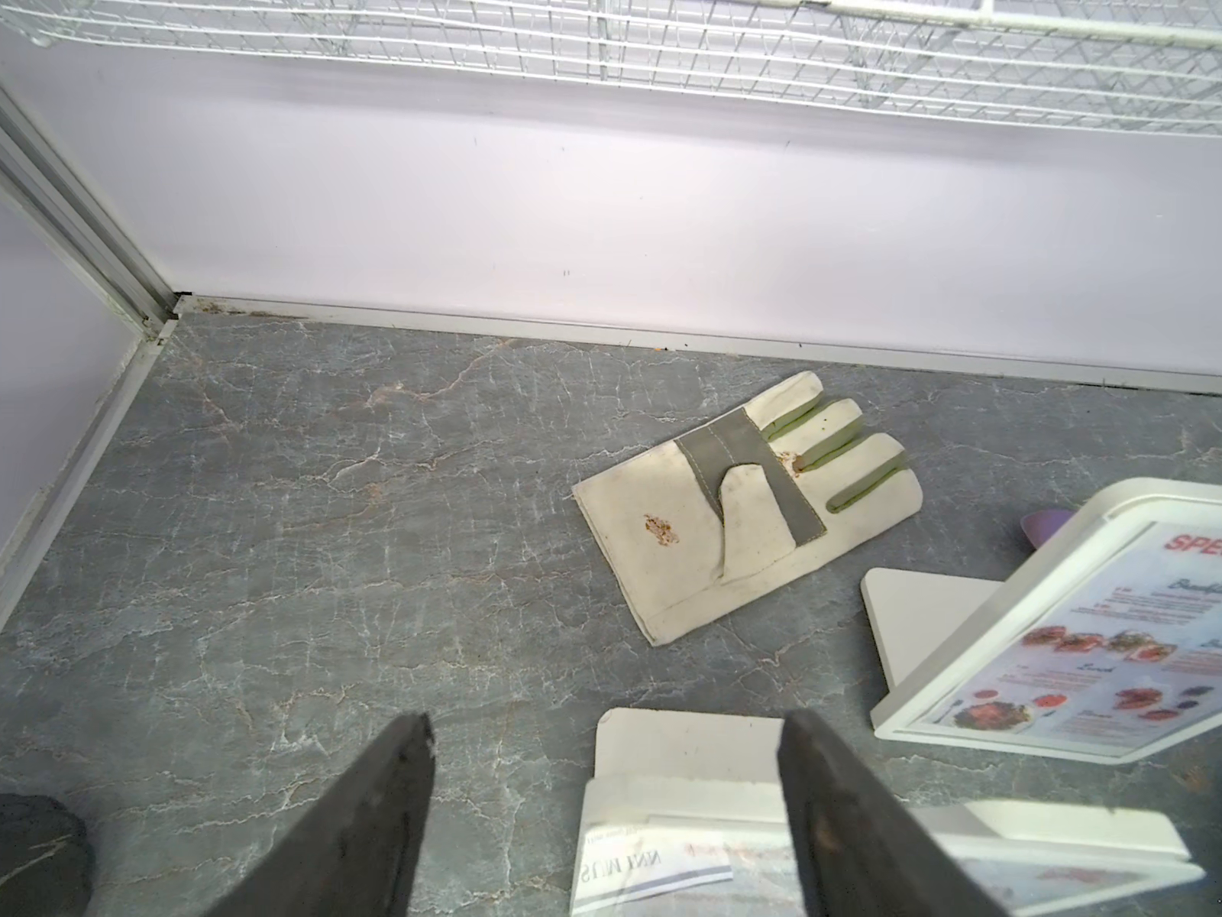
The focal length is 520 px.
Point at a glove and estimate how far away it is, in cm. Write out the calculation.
Pixel: (728, 510)
Edge pixels: (712, 421), (792, 579)
Apparent size = √((792 - 712)² + (579 - 421)²) = 177 px
Real size ≈ 13.4 cm
Distance from the camera = focal length × real size / apparent size = 520 × 13.4 / 177 = 39.4 cm
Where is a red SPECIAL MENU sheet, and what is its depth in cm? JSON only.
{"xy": [1191, 625], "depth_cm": 23.2}
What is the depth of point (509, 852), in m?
0.301
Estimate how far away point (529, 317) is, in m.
0.498
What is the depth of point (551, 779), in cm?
31.9
